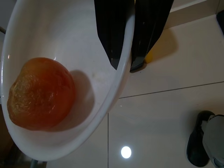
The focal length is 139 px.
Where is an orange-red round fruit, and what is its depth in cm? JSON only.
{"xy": [41, 92], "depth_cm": 11.1}
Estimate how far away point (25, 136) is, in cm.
12.6
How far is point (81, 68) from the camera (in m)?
0.141
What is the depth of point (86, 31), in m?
0.142
